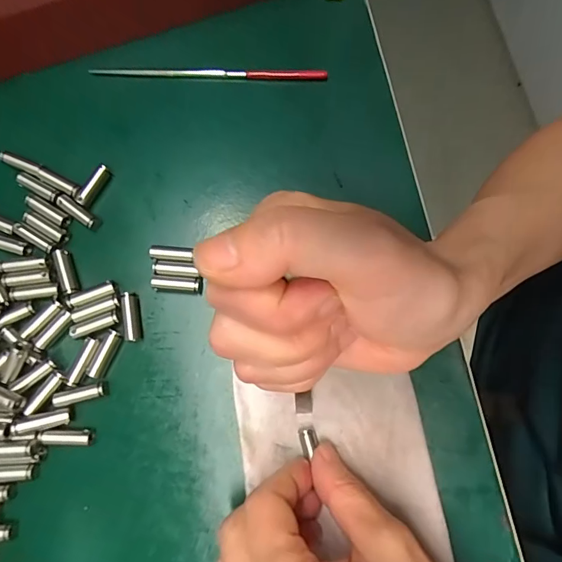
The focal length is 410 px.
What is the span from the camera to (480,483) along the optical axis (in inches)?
7.62

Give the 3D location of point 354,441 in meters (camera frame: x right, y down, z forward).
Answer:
(0.035, 0.076, 0.195)

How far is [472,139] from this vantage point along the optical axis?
2.147 ft

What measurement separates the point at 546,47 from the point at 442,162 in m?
0.220

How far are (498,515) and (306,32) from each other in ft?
0.953

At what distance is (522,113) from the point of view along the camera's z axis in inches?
24.94

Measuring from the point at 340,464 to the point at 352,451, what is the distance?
1.4 cm

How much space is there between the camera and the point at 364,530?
152 mm

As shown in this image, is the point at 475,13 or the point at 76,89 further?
the point at 475,13

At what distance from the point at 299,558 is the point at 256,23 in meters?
0.284

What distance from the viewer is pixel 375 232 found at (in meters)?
0.113

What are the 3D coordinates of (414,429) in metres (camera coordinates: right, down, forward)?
(0.063, 0.070, 0.194)

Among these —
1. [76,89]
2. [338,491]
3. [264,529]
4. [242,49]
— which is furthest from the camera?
[242,49]

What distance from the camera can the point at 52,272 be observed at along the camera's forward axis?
21.4 centimetres

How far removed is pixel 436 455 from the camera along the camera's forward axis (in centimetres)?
19.7

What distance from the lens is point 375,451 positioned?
192 millimetres

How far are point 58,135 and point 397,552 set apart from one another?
261 mm

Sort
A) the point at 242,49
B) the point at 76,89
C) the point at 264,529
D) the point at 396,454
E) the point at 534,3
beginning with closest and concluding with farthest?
the point at 264,529, the point at 396,454, the point at 76,89, the point at 242,49, the point at 534,3

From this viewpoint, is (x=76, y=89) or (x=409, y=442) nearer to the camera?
(x=409, y=442)

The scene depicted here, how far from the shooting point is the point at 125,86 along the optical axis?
0.241 meters

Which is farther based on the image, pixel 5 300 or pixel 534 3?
pixel 534 3

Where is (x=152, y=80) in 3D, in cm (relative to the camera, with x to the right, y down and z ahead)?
(-7.5, -11.7, 24.0)

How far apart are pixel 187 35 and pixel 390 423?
25.4 centimetres
